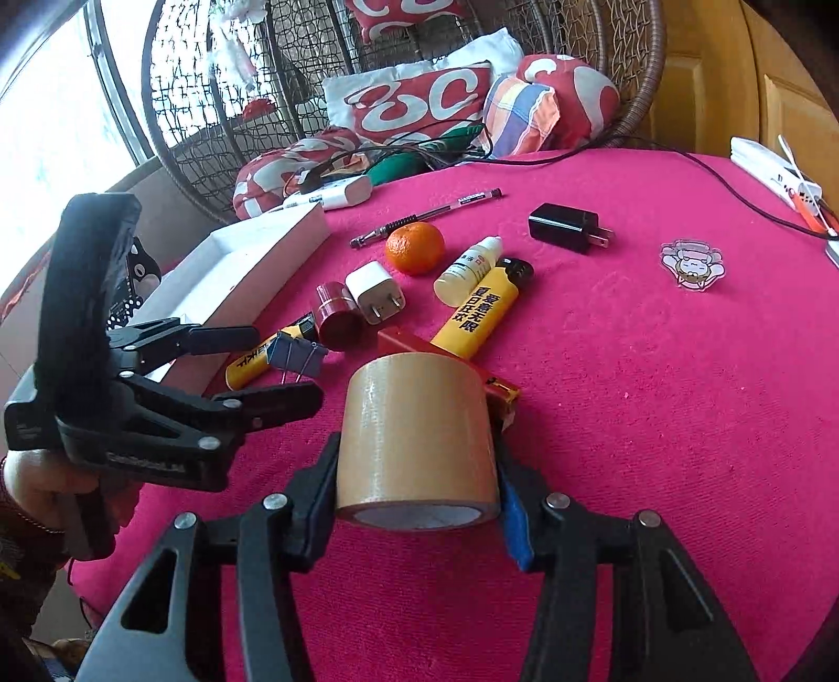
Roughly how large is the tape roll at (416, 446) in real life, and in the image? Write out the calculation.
Real size ~ 4.7 cm
Edges: (340, 441), (493, 441)
Size in pixels = 493 - 340 = 153 px
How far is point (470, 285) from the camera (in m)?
0.18
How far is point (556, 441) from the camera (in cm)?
11.8
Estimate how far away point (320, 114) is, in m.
0.71
